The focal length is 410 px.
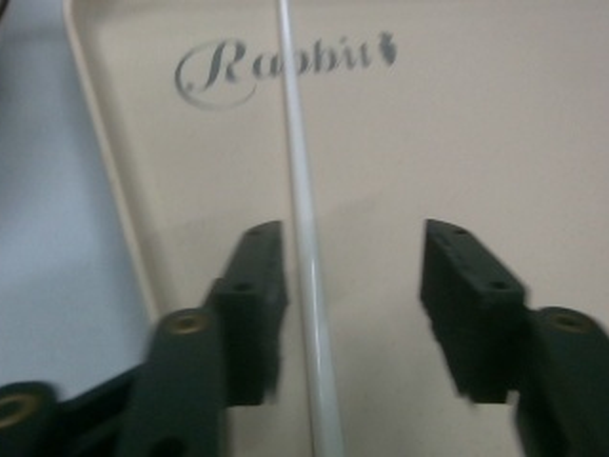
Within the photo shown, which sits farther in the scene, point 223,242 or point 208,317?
point 223,242

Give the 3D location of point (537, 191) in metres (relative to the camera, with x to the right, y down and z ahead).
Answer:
(0.100, -0.016, 0.174)

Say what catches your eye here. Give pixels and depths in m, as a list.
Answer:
- tray (528,155): 0.182 m

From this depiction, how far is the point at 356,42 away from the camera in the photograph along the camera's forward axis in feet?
0.597

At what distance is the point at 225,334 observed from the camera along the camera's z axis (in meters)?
0.071

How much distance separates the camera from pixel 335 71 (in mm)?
171

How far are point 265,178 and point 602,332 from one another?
10.4cm

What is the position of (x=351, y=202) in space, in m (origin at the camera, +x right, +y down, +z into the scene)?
(0.017, -0.009, 0.146)

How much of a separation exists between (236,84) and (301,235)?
6.4 centimetres

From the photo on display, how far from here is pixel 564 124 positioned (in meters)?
0.198

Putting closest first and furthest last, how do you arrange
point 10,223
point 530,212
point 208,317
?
1. point 208,317
2. point 10,223
3. point 530,212

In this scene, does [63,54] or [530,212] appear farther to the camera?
[530,212]

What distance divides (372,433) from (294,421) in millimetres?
23

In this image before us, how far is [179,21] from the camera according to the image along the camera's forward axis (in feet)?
0.527

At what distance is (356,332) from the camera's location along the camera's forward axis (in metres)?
0.128

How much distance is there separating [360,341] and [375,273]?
24mm

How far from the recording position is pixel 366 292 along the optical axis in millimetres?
134

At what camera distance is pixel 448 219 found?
6.11 inches
